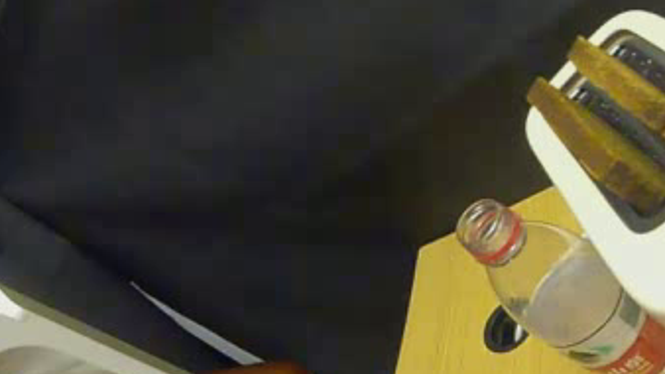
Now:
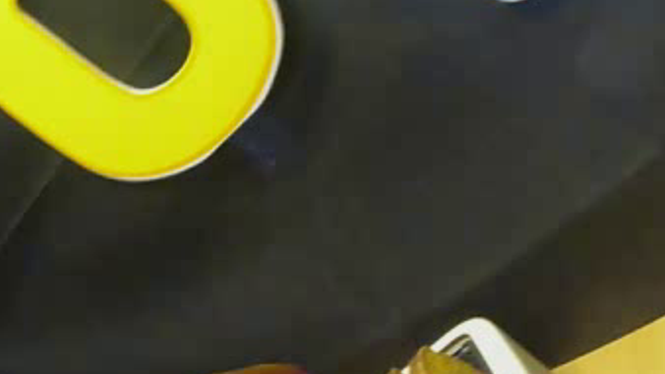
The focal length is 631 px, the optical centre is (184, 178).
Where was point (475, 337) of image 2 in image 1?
[638, 31]
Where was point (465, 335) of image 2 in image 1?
[623, 30]
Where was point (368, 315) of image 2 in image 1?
[478, 47]
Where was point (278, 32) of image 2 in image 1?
out of view
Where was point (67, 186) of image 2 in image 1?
out of view
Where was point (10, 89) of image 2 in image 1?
out of view
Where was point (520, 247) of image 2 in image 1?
out of view
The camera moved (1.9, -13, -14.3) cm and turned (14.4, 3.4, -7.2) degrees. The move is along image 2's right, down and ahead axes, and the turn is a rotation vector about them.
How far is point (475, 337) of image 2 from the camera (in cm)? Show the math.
Same point in image 1: (638, 31)
Lens distortion: too large to triangulate
Depth: about 47.4 cm
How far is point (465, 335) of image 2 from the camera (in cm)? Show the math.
Same point in image 1: (623, 30)
Lens distortion: too large to triangulate
Depth: about 48.8 cm
